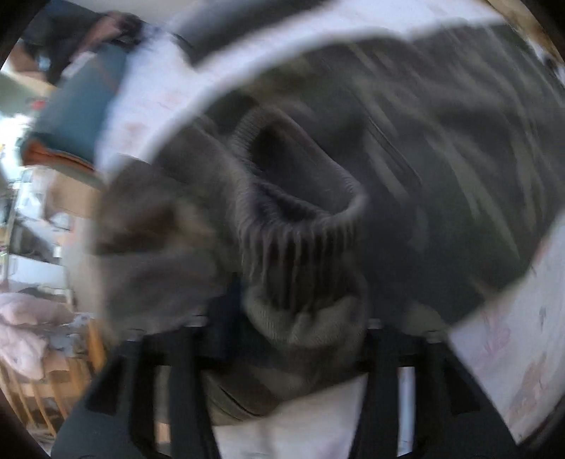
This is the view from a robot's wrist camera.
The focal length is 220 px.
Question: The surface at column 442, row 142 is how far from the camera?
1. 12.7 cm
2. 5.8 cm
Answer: 1.

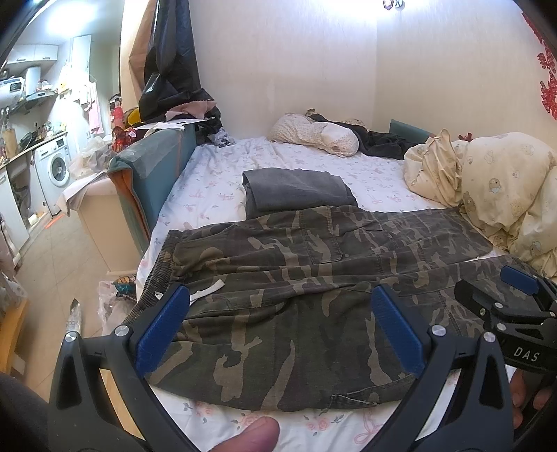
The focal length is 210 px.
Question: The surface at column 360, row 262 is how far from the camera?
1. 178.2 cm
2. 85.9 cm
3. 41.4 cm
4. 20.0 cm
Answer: 3.

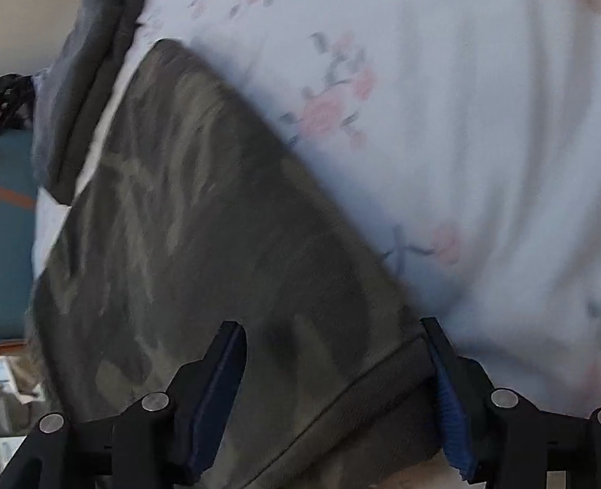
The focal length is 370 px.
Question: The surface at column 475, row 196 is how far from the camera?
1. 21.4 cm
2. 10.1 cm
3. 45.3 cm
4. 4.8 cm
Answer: 2.

